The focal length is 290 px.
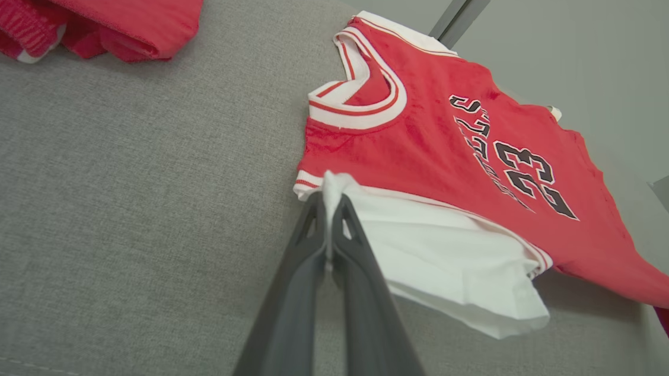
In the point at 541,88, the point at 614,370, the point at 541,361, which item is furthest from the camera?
the point at 541,88

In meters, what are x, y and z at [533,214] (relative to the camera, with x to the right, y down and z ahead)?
(0.183, 0.025, 0.271)

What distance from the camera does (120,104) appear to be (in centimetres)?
17.9

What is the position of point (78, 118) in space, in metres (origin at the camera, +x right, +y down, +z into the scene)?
(-0.157, -0.043, 0.165)

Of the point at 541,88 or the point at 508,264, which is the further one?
the point at 541,88

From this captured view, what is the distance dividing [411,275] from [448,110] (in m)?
0.233

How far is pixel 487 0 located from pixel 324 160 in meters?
0.759

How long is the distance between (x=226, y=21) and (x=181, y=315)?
0.250m

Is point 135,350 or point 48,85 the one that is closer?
point 135,350

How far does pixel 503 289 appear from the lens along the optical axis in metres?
0.133

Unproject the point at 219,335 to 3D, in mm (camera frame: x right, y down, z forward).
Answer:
(-63, 81, 155)

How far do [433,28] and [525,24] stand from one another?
22.5 cm

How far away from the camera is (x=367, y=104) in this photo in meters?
0.258

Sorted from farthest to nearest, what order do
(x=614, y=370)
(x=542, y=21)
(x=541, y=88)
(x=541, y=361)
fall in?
(x=541, y=88), (x=542, y=21), (x=614, y=370), (x=541, y=361)

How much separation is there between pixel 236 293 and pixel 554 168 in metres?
0.385

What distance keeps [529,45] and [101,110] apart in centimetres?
95.8

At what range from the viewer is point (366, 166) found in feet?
0.747

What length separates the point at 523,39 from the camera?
764 mm

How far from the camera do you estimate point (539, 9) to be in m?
0.704

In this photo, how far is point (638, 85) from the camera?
82.2cm

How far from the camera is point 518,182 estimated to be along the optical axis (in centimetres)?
30.0

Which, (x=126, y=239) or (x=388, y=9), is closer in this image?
(x=126, y=239)

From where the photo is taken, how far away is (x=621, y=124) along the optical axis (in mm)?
927
